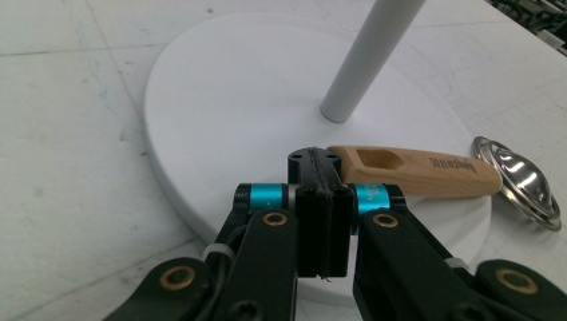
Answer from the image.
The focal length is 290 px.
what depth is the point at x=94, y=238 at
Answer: approx. 10.9 cm
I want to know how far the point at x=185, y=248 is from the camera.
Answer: approx. 11.6 cm
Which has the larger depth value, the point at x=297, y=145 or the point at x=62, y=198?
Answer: the point at x=297, y=145
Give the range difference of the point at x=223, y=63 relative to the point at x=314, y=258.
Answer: approx. 9.3 cm
